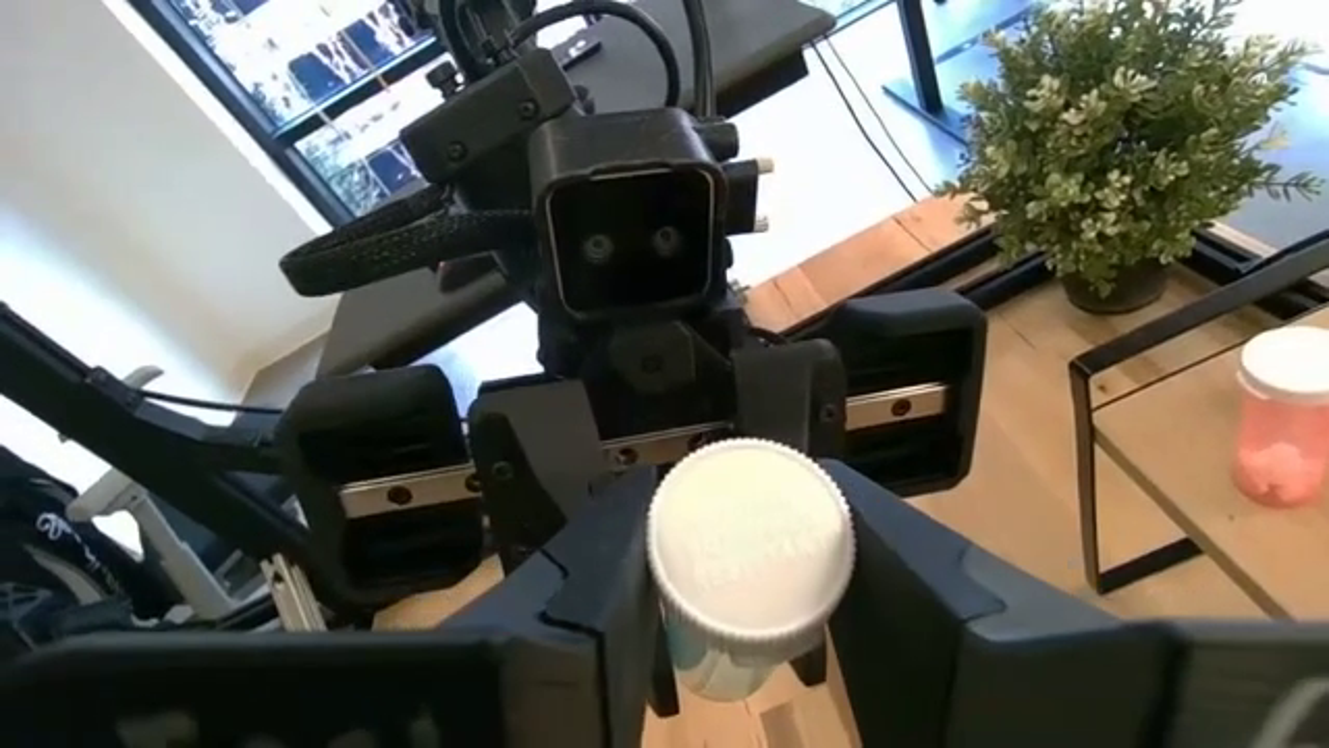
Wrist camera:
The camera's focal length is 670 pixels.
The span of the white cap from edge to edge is 2.6 cm.
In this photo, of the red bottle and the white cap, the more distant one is the red bottle.
